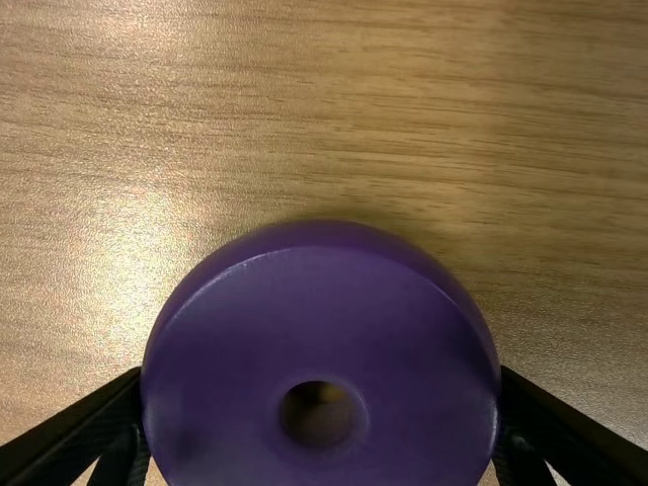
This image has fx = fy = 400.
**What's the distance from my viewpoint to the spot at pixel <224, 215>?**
That's 9.1 cm.

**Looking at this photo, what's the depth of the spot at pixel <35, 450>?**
5.6 cm.

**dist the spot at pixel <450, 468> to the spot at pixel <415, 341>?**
That's roughly 2.9 cm.

